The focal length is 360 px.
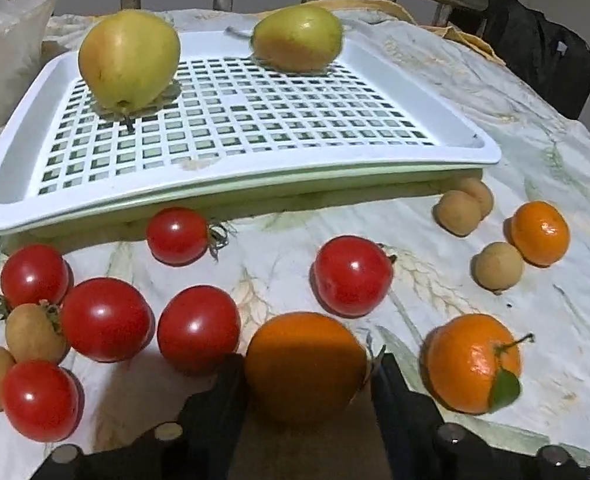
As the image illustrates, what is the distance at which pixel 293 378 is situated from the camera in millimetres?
99

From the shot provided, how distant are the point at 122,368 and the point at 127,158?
12.1 cm

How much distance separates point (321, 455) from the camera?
10.3 centimetres

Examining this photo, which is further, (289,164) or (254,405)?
(289,164)

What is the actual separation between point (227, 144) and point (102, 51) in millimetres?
104

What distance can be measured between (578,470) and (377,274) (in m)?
0.100

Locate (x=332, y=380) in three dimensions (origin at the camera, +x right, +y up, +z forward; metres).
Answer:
(0.011, -0.041, 0.100)

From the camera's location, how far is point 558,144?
0.327 m

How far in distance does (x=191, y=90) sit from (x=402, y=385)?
25.4 centimetres

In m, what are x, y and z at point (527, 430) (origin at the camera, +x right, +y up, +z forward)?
(0.100, -0.079, 0.115)

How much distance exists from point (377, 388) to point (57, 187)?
7.21 inches

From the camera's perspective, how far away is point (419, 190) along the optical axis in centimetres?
21.7

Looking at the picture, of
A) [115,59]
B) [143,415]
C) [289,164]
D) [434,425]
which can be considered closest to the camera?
[434,425]

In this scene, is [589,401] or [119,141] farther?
[119,141]

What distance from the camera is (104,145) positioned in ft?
0.632

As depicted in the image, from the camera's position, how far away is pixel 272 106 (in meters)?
0.250

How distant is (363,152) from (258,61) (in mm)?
209

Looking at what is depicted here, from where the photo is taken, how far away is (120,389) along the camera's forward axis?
0.109 meters

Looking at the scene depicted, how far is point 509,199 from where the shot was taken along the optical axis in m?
0.229

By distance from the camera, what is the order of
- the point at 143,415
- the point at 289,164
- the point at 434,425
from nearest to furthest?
the point at 434,425, the point at 143,415, the point at 289,164

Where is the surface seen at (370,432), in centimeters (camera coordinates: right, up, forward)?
(2.6, -6.7, 11.1)

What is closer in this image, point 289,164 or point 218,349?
point 218,349

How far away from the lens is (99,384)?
108 millimetres
